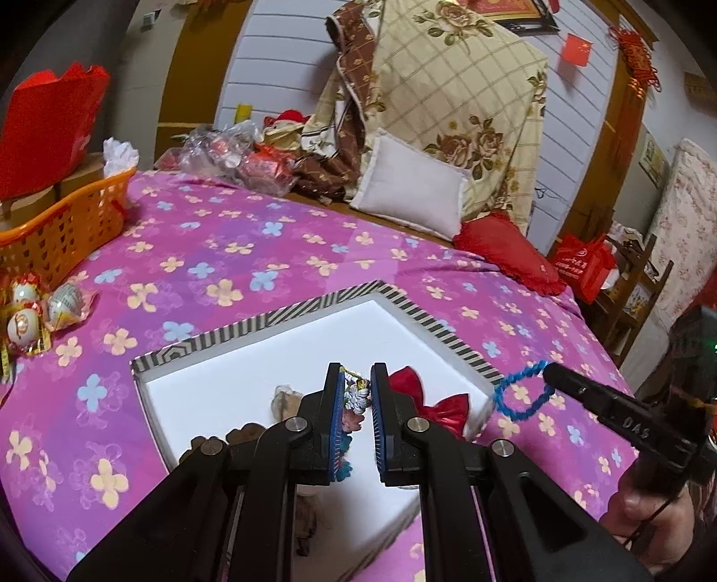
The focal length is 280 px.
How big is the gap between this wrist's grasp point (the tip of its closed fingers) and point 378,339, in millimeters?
220

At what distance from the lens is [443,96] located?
2.598ft

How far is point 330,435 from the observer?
0.255 feet

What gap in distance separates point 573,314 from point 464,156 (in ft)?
2.448

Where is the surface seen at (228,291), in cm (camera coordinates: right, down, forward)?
(-16.5, -1.2, 32.3)

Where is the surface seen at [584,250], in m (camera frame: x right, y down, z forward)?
(1.149, -0.255, 1.042)

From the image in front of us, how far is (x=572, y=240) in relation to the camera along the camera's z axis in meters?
1.128

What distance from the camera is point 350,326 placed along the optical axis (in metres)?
0.351

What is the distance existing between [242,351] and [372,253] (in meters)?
0.357

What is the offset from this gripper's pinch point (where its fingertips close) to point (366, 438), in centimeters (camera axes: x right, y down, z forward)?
(0.8, 9.2, 10.0)

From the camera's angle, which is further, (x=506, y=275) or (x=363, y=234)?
(x=506, y=275)

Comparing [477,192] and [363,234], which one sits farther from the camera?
[477,192]

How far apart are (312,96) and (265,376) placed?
3.650 feet

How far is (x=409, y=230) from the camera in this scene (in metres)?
0.892

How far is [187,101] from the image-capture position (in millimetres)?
811

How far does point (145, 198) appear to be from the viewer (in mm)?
442

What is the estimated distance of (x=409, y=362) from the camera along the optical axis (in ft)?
1.078

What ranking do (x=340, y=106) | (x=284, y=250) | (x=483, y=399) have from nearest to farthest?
(x=483, y=399) → (x=284, y=250) → (x=340, y=106)

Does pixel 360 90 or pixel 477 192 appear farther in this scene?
pixel 477 192

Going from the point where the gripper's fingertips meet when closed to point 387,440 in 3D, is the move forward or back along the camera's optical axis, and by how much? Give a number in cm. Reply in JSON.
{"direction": "back", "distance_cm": 5.7}

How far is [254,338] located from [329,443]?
0.730 ft

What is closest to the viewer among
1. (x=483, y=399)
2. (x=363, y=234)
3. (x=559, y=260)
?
(x=483, y=399)

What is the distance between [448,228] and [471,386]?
2.390ft

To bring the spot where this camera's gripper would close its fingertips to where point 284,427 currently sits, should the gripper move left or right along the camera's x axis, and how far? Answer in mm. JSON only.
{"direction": "left", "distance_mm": 23}

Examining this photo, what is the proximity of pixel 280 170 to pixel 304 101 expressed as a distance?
41.1cm

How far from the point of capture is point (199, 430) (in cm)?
18.4

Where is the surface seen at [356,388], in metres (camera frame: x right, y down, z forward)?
(-0.001, 0.041, 0.125)
